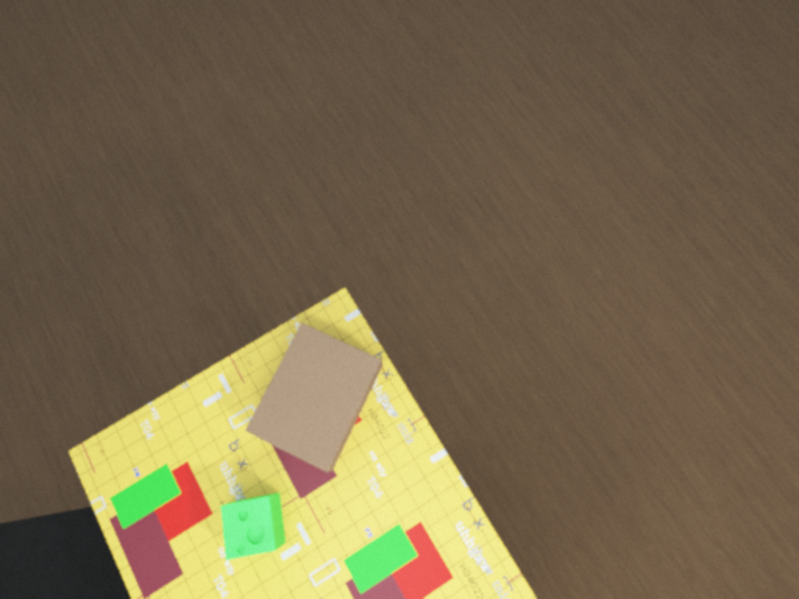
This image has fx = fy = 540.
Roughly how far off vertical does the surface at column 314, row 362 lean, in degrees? 90
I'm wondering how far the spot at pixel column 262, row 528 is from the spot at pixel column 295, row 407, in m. 0.181
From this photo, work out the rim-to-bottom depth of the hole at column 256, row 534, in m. 0.007
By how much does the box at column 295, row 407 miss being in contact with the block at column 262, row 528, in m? 0.067
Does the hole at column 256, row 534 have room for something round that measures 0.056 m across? No
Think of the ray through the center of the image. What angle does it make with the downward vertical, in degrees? 15
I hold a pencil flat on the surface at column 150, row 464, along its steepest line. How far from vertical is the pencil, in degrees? 90
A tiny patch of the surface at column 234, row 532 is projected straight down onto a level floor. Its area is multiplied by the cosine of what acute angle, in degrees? 0
